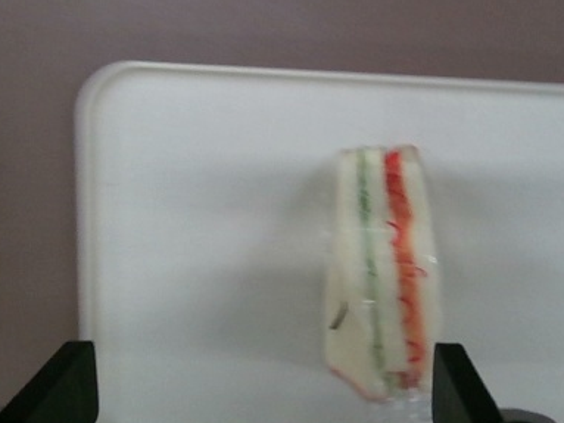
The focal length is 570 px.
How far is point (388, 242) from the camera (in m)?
0.303
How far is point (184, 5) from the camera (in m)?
0.340
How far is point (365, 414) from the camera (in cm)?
38.7
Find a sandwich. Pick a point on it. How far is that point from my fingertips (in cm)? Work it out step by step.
Where the fingertips would meet: at (269, 350), depth ≈ 16.3 cm
Sandwich: at (377, 274), depth ≈ 29.6 cm
Forward = object depth - fingertip depth = 29.6 - 16.3 = 13.3 cm
Right of the fingertips ≈ 4.6 cm
Down from the fingertips ≈ 0.4 cm
Distance = √(forward² + right² + down²) = √(13.3² + 4.6² + 0.4²) = 14.1 cm
